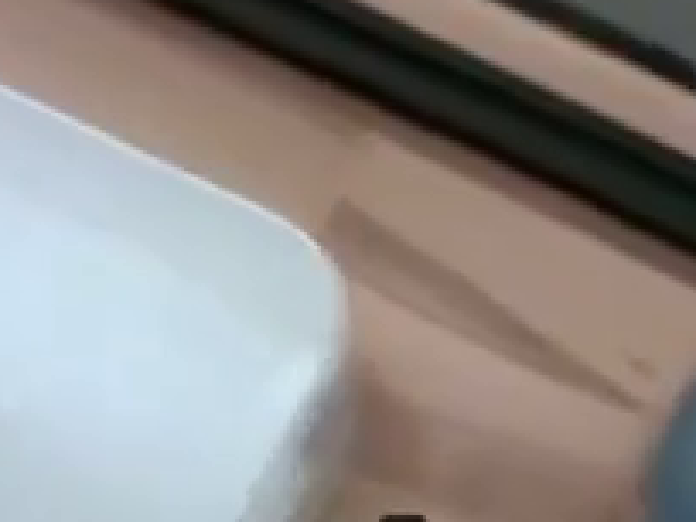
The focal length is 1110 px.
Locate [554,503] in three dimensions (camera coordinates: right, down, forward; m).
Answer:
(0.055, 0.065, 0.292)

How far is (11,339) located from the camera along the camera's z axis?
13.09 inches

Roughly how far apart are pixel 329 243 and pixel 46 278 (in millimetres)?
79

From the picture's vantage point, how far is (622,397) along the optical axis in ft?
0.975

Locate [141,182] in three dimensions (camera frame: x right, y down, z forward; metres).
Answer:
(-0.055, -0.021, 0.332)

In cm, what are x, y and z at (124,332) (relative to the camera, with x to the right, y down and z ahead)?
(-5.9, 2.1, 32.7)

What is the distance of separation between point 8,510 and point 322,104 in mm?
142

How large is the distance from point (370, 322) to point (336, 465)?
0.044 metres

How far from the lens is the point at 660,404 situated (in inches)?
11.60

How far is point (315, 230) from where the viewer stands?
0.328m

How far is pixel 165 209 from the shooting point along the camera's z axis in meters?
0.320

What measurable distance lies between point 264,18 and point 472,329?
10.7 centimetres

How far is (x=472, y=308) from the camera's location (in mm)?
313

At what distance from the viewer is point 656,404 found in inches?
11.60

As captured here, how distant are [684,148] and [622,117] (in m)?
0.020

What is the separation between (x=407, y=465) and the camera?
302 mm

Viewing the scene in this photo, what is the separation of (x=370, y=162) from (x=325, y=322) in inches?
3.90

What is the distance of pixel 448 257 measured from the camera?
31.9 centimetres
